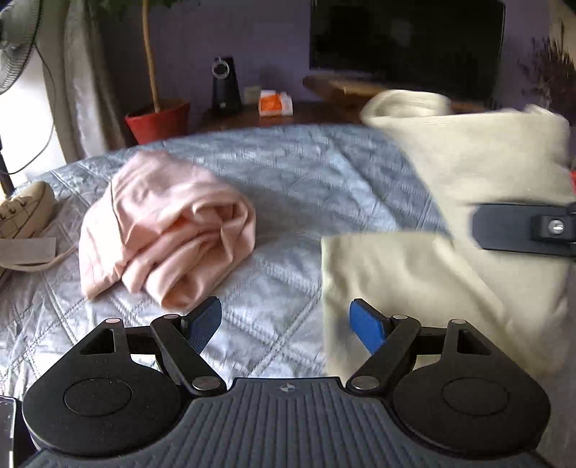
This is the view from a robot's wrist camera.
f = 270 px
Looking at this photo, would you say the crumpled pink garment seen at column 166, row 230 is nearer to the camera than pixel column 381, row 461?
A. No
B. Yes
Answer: A
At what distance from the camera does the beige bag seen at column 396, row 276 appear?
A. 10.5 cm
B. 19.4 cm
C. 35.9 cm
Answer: B
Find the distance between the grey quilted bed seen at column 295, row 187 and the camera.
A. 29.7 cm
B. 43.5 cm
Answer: A
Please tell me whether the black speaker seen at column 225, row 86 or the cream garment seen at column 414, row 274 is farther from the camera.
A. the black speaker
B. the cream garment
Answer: A
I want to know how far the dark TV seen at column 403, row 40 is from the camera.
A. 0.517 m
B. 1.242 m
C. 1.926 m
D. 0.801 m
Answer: D
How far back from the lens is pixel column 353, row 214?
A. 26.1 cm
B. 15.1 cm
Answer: A
